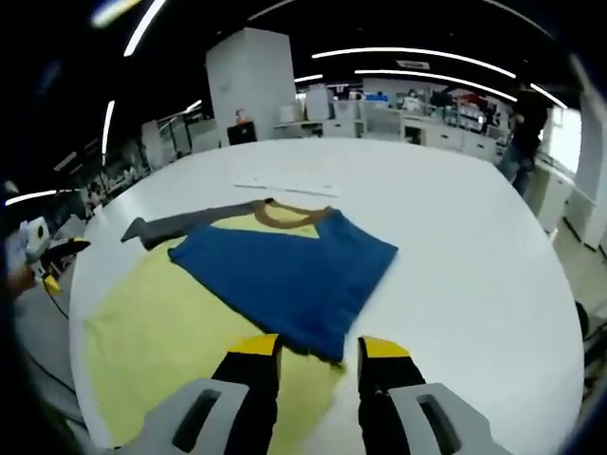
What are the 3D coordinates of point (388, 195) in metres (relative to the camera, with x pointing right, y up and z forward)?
(0.131, 0.088, 0.336)

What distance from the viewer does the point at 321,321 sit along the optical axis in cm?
15.6

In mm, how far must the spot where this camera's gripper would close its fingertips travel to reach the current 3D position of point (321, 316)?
34

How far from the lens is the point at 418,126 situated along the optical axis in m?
1.615

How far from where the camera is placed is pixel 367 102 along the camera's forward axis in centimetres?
175.2

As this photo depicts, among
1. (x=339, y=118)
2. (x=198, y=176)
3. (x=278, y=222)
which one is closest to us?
(x=278, y=222)

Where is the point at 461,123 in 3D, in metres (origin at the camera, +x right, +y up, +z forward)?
(3.748, 3.114, 3.431)

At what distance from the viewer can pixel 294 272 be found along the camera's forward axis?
0.684ft

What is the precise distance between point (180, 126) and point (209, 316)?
6066 mm

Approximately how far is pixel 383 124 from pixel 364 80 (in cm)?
480.2

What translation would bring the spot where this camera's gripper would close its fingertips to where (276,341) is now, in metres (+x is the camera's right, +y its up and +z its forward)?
(-0.031, 0.006, -0.035)

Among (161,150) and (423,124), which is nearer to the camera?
(423,124)

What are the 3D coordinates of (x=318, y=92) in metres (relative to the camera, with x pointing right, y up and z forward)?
(0.037, 1.809, 1.885)

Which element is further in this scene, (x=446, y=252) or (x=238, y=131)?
(x=238, y=131)

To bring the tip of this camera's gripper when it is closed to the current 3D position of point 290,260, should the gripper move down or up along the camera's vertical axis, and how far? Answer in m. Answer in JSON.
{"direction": "up", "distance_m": 0.038}

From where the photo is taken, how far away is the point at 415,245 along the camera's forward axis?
0.226 m

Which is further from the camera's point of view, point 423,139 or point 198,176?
point 423,139

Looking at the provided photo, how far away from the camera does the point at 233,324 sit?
0.168 metres

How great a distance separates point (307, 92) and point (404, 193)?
7.766 ft

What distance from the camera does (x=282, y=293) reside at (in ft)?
0.616

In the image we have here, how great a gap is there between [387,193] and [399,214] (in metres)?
0.075

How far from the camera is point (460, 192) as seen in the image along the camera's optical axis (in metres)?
0.334

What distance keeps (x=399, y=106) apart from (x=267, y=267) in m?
6.528

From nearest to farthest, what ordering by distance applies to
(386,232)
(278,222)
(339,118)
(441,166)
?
(386,232), (278,222), (441,166), (339,118)

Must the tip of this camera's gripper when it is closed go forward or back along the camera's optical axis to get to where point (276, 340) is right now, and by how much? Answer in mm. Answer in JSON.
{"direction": "back", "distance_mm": 34}

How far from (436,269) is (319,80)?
6.426 meters

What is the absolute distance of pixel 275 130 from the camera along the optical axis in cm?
263.4
